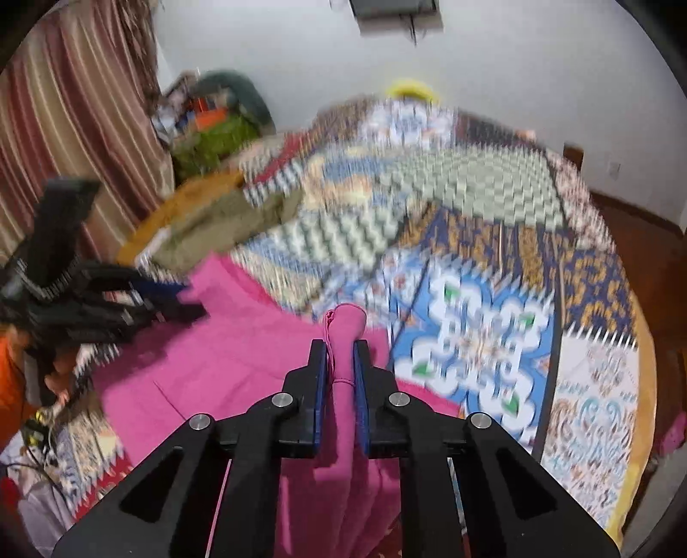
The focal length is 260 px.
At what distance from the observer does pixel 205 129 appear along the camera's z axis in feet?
3.89

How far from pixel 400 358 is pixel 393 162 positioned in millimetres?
326

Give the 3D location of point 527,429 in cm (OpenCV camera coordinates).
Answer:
(13.6, 10.3, 13.1)

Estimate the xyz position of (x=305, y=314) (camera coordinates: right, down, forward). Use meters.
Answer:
(-0.026, 0.025, 0.224)

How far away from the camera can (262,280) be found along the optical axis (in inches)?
10.55

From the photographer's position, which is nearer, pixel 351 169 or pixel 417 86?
pixel 351 169

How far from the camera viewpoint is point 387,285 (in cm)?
23.5

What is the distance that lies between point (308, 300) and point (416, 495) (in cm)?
20.4

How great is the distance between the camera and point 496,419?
146 millimetres

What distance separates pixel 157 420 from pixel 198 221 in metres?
0.36

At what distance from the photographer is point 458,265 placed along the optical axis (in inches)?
8.89

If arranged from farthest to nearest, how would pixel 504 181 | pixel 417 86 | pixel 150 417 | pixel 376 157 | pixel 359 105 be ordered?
1. pixel 417 86
2. pixel 359 105
3. pixel 376 157
4. pixel 504 181
5. pixel 150 417

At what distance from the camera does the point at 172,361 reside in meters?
0.17

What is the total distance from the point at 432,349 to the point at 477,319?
49 mm

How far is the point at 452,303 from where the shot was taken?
0.21 metres

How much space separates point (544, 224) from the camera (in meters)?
0.25

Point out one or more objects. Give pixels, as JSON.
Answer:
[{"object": "pink pants", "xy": [223, 369]}]

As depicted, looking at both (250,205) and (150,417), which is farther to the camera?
(250,205)
